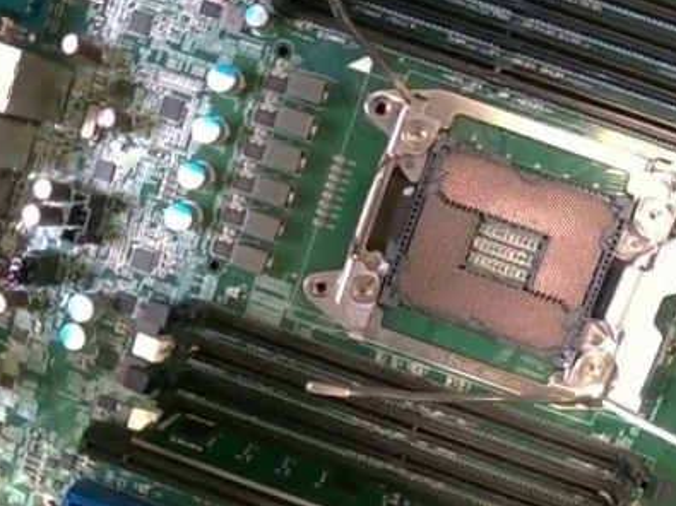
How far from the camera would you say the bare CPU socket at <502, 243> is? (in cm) about 19.7 cm
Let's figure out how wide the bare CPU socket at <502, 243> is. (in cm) about 5.9 cm
